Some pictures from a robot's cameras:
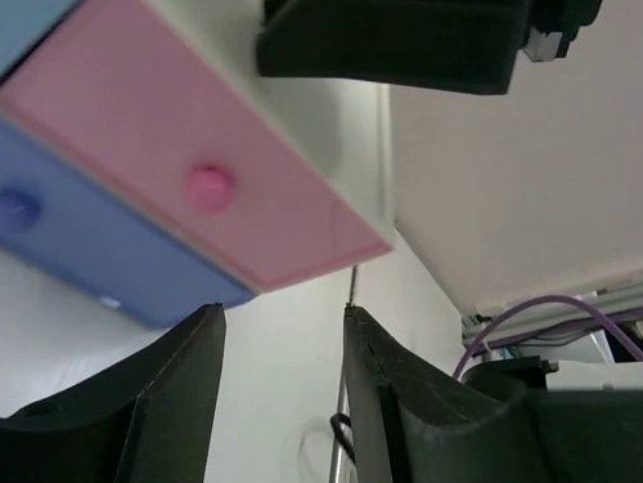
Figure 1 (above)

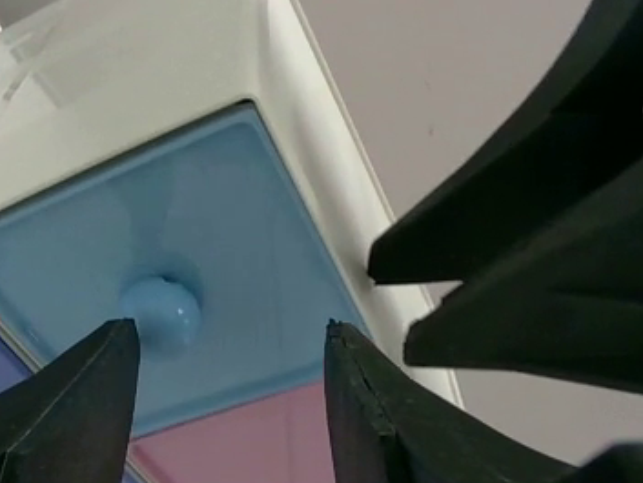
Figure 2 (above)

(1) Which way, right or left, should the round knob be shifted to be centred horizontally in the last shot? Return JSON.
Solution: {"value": "right"}
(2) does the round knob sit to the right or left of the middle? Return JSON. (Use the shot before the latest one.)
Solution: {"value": "left"}
